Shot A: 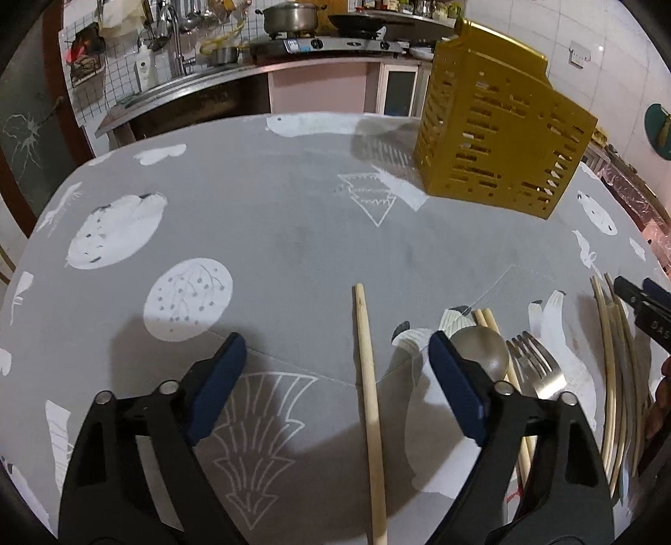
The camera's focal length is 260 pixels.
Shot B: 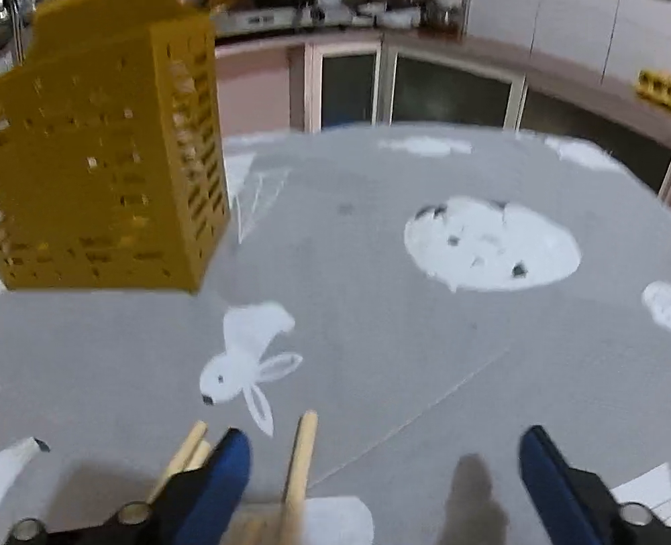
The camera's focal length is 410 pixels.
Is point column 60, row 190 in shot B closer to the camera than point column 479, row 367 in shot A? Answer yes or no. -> no
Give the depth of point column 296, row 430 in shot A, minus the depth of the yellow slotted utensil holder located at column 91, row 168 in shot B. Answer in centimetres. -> -6.3 cm
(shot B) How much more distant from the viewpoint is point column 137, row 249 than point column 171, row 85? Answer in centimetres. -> 3.5 cm
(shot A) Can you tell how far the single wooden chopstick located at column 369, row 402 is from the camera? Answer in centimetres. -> 10.5 cm
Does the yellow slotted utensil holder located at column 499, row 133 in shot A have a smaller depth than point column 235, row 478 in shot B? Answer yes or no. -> no
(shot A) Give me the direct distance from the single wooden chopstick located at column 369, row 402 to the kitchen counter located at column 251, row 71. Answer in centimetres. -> 94.7 cm
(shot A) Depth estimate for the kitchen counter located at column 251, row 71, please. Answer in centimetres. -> 65.0 cm
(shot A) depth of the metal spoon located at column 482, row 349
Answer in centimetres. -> 12.0 cm
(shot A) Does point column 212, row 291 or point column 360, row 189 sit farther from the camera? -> point column 360, row 189
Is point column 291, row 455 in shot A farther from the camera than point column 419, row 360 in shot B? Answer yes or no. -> no
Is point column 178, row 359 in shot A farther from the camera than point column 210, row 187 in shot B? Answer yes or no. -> no
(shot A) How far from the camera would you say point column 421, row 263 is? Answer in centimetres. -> 15.8 cm
